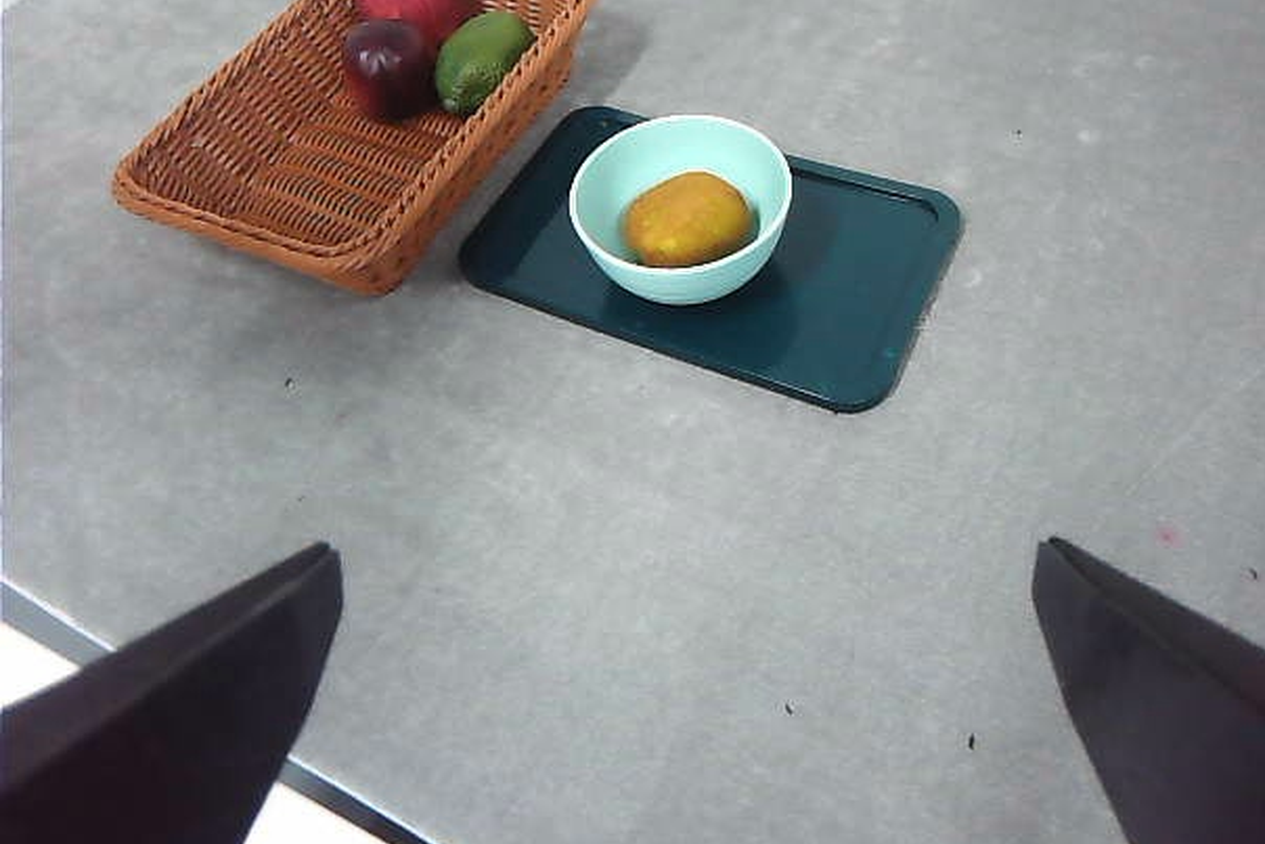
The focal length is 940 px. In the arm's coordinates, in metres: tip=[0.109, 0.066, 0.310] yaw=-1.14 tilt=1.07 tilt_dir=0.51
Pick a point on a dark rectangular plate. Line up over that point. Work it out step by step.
Dark rectangular plate: pixel (861, 296)
Where the gripper would land: below the picture
Error right in the picture ~ 0.058 m
Error up in the picture ~ 0.301 m
Picture right, in the arm's axes = (cos(yaw), sin(yaw)) = (cos(-1.14), sin(-1.14)) = (0.418, -0.909)
Picture up, in the arm's axes = (-sin(yaw), cos(yaw)) = (0.909, 0.418)
Move = error right * picture right + error up * picture up = 0.058 * (0.418, -0.909) + 0.301 * (0.909, 0.418) = (0.298, 0.073) m
New position = tip + move = (0.109, 0.066) + (0.298, 0.073) = (0.407, 0.139) m
Length of the move = sqrt(0.298**2 + 0.073**2) = 0.307 m
Lined up already (within 0.02 m)? 0.307 >= 0.02, so no
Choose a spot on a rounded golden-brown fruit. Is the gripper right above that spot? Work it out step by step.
Rounded golden-brown fruit: pixel (690, 216)
Where the gripper would land: below the picture
Error right in the picture ~ -0.032 m
Error up in the picture ~ 0.324 m
Picture right, in the arm's axes = (cos(yaw), sin(yaw)) = (cos(-1.14), sin(-1.14)) = (0.418, -0.909)
Picture up, in the arm's axes = (-sin(yaw), cos(yaw)) = (0.909, 0.418)
Move = error right * picture right + error up * picture up = -0.032 * (0.418, -0.909) + 0.324 * (0.909, 0.418) = (0.281, 0.165) m
New position = tip + move = (0.109, 0.066) + (0.281, 0.165) = (0.390, 0.231) m
Length of the move = sqrt(0.281**2 + 0.165**2) = 0.326 m
Lined up (within 0.02 m)? 0.326 >= 0.02, so no
